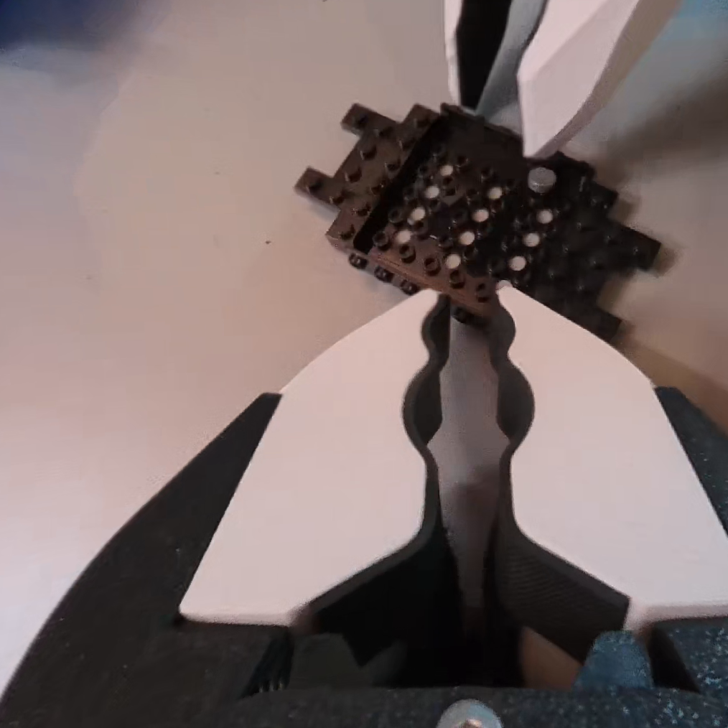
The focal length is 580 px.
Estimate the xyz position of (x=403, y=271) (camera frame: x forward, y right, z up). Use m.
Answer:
(0.156, 0.012, 0.026)

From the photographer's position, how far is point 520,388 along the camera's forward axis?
0.312 feet

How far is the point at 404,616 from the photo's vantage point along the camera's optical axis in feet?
0.246

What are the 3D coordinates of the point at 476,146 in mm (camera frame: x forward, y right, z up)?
(160, 34, 63)

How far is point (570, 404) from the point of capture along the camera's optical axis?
0.289ft

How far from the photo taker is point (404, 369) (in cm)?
10.1

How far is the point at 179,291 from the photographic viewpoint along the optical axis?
173 millimetres

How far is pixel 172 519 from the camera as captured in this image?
82 mm

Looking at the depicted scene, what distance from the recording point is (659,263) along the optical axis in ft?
0.472

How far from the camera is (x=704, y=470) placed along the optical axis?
7.3 cm

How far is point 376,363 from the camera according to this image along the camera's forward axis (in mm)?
103

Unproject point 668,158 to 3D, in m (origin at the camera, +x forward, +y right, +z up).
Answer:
(0.151, 0.088, 0.060)
